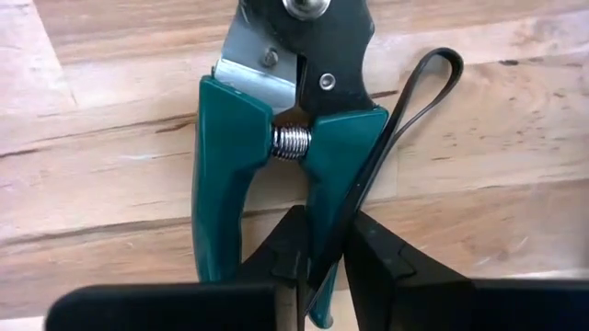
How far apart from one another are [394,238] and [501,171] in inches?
2.38

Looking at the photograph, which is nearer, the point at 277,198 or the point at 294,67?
the point at 294,67

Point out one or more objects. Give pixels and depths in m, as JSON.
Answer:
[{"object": "black loop strap", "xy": [391, 138], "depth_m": 0.091}]

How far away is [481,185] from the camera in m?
0.11

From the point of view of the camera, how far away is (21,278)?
11.9cm

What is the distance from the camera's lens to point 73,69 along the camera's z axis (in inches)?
3.64

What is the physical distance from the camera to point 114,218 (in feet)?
0.36

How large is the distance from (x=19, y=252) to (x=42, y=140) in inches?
1.98

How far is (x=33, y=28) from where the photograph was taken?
89mm

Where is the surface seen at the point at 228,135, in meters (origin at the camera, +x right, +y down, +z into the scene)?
(-0.018, -0.008, 0.077)

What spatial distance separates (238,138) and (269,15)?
0.03 metres

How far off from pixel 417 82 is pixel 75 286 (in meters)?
0.15

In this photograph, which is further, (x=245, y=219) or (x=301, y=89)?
(x=245, y=219)

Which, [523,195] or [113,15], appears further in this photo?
[523,195]

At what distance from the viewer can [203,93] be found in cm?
7.4

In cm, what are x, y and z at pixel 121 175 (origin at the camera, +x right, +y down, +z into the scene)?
(-6.4, 0.4, 10.6)

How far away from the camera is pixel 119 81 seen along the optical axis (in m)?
0.09

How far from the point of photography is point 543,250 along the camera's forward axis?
0.12 m
